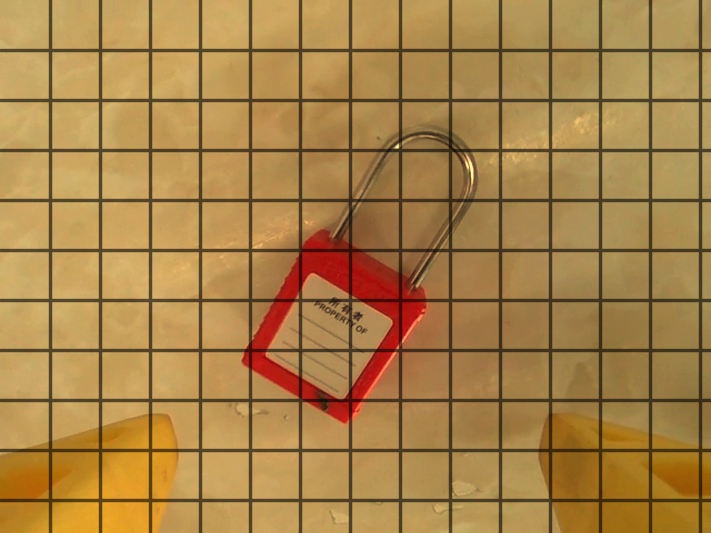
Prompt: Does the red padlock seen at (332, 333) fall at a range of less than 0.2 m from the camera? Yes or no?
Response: yes

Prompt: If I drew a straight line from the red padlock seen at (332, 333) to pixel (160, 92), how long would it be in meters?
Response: 0.092 m

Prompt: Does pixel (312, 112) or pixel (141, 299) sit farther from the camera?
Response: pixel (141, 299)

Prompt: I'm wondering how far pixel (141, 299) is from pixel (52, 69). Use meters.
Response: 0.078 m

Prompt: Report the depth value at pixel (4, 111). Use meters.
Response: 0.142 m

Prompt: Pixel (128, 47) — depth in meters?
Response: 0.133 m

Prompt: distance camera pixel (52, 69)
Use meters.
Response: 0.137 m

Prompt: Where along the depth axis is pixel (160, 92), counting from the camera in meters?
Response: 0.135 m

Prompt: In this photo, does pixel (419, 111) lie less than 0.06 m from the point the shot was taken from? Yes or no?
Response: no

